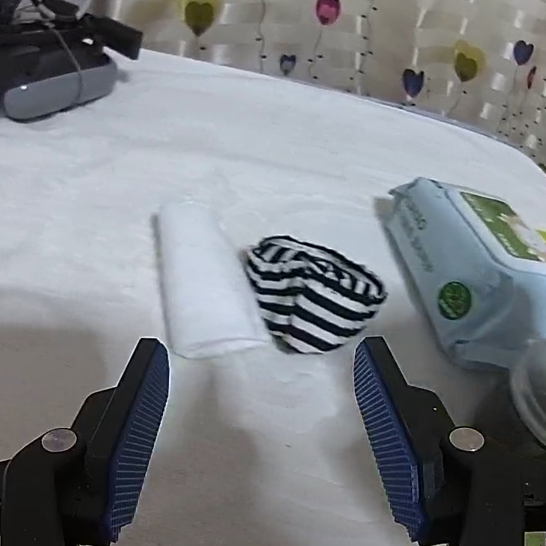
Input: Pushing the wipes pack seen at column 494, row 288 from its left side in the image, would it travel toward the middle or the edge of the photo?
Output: the edge
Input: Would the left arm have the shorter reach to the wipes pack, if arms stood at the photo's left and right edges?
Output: no
